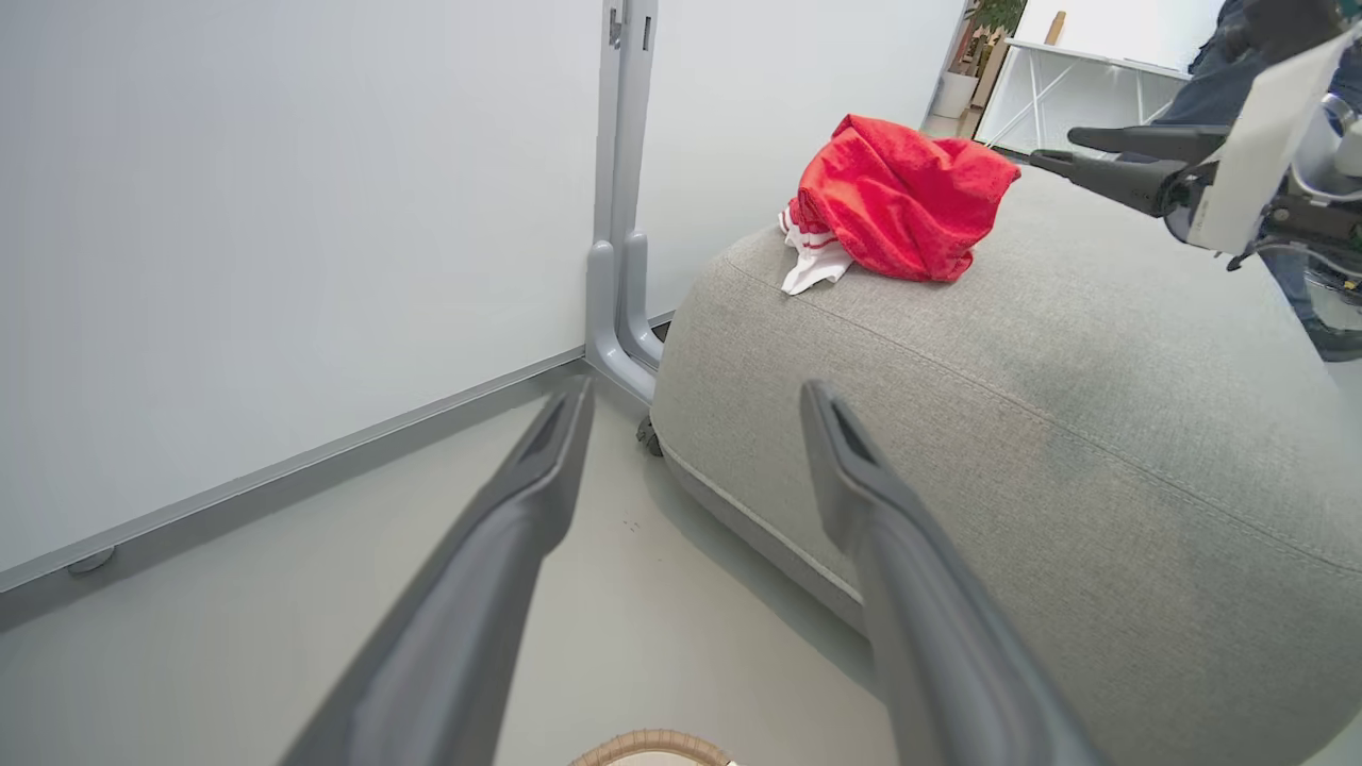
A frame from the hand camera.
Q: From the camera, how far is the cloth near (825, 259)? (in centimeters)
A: 43.2 cm
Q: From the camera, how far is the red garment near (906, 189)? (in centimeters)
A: 42.7 cm
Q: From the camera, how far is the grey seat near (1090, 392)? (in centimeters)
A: 34.0 cm
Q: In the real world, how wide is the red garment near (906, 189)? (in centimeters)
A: 14.4 cm
